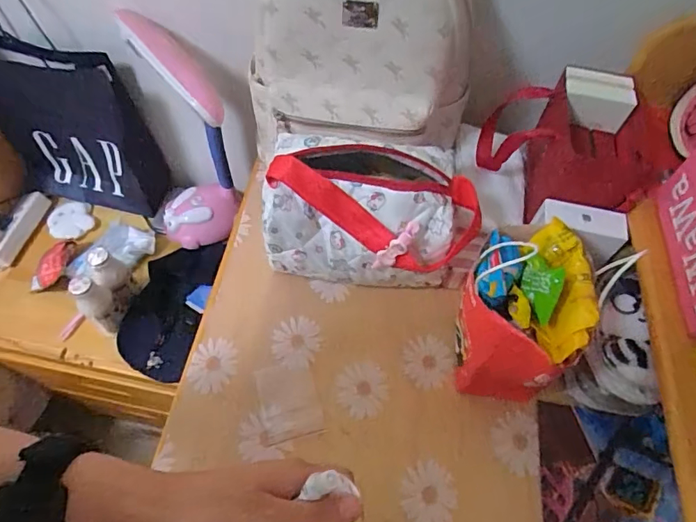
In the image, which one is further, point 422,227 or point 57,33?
point 57,33

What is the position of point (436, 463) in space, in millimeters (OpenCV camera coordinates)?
(86, 199, 480)

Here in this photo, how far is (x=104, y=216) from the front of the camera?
0.904 metres

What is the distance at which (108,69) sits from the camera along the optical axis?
2.296 feet

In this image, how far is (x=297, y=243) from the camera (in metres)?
0.509

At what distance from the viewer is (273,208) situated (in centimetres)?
49.5

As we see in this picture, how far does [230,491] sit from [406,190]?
31.0 cm

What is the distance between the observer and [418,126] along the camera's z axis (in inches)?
20.83

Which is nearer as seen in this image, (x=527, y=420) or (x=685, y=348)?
(x=685, y=348)

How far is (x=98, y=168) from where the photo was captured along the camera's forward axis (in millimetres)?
865

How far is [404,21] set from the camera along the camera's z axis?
0.471m

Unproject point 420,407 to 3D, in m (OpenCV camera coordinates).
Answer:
(0.075, 0.152, 0.509)

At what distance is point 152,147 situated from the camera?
2.674 feet

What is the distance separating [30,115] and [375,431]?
74.0 cm

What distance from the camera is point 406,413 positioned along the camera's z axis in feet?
1.656

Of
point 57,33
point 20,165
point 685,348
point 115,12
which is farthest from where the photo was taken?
point 20,165

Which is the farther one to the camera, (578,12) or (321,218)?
(578,12)

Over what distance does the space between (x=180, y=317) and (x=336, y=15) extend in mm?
542

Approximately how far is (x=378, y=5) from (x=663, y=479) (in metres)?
0.529

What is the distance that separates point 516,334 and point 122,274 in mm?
574

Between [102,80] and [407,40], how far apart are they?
0.482 meters

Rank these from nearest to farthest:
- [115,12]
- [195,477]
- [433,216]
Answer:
[195,477]
[433,216]
[115,12]

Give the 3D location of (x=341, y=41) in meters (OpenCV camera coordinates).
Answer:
(-0.007, -0.219, 0.488)
